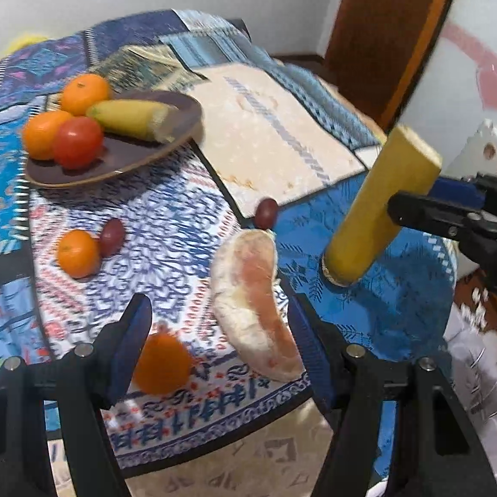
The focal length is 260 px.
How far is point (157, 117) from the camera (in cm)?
20.5
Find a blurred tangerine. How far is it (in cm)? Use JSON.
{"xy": [163, 364], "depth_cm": 13.0}
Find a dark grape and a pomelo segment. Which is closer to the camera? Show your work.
Dark grape: at (112, 231), depth ≈ 18.0 cm
Pomelo segment: at (255, 302), depth ≈ 15.7 cm
Compare the depths: 15.7 < 18.0
Closer to the camera: pomelo segment
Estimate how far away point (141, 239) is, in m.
0.192
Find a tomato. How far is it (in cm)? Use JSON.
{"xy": [77, 142], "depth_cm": 18.9}
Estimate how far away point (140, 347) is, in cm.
9.5
